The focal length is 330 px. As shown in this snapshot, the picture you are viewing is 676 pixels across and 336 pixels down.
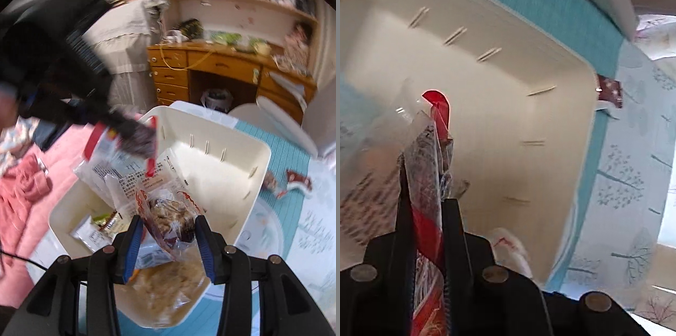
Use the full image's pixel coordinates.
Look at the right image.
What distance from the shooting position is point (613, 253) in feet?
1.535

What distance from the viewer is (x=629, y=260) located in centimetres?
49.8

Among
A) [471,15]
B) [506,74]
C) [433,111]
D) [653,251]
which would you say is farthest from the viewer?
[653,251]

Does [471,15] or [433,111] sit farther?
[471,15]

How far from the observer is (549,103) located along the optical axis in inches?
13.18

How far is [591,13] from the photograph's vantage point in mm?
424

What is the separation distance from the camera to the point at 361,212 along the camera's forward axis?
0.181 m

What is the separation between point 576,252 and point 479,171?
7.29 inches

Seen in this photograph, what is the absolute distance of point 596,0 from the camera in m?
0.413

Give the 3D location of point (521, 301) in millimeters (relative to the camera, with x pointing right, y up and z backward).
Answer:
(4, -31, -74)

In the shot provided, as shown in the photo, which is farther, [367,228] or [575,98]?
[575,98]

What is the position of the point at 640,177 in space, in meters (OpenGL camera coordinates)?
(0.211, -0.020, -0.498)

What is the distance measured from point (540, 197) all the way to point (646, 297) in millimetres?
370

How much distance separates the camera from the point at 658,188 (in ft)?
1.760

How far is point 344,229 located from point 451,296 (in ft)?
0.431

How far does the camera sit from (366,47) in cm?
25.3

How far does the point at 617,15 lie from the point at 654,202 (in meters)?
0.304
